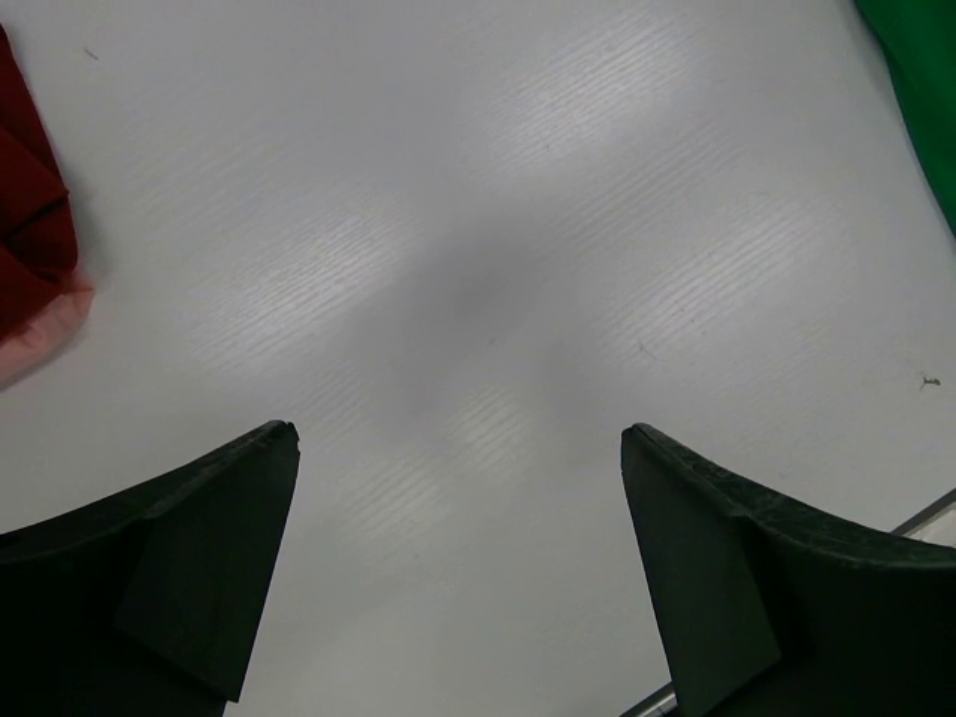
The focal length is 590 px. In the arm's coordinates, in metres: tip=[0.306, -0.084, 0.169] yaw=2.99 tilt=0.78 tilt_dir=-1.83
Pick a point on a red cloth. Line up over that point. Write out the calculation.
Red cloth: pixel (38, 239)
Where the gripper would land: (439, 362)
Gap right in the picture ~ -0.174 m
Gap up in the picture ~ 0.060 m
Picture right, in the arm's axes = (cos(yaw), sin(yaw)) = (cos(2.99), sin(2.99)) = (-0.989, 0.151)
Picture up, in the arm's axes = (-sin(yaw), cos(yaw)) = (-0.151, -0.989)
Move = gap right * picture right + gap up * picture up = -0.174 * (-0.989, 0.151) + 0.060 * (-0.151, -0.989) = (0.163, -0.086) m
Goal = tip + move = (0.306, -0.084) + (0.163, -0.086) = (0.469, -0.170) m
Distance to move = sqrt(0.163**2 + (-0.086)**2) = 0.184 m
Already lined up (within 0.02 m)? 0.184 >= 0.02, so no
